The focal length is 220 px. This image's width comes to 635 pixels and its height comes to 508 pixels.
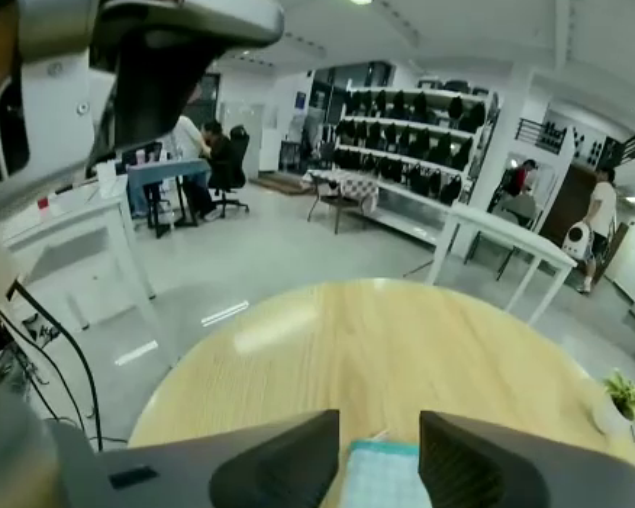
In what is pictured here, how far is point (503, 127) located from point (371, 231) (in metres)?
2.185

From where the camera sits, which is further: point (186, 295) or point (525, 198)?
point (525, 198)

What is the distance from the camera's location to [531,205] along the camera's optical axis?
2031 millimetres

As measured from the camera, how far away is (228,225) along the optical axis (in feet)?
9.413

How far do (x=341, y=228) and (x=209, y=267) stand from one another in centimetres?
170.6

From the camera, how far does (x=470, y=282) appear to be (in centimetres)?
199.1

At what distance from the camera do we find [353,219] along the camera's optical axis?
339.1 cm

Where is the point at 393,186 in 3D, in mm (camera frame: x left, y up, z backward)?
(-942, 905, -2745)

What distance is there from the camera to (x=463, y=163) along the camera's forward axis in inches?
80.12

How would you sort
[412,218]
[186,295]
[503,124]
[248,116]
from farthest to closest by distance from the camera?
[248,116]
[412,218]
[503,124]
[186,295]

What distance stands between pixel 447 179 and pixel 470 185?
0.448 m

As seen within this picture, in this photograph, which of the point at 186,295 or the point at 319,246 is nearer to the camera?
the point at 186,295

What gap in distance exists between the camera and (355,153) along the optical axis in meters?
3.157

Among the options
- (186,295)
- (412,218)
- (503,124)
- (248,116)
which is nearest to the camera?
(186,295)

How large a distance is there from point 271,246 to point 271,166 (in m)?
4.164

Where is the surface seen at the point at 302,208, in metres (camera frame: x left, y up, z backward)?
(0.256, 0.743, -3.712)

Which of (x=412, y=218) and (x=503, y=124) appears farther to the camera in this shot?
(x=412, y=218)

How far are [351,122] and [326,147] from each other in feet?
6.510

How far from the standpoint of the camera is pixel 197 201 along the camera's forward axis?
2.795 metres

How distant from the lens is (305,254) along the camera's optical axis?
2.266 metres

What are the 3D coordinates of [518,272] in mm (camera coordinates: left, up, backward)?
(-2886, -126, -2359)

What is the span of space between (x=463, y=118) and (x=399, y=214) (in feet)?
5.356

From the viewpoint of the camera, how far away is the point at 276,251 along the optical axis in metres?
2.293
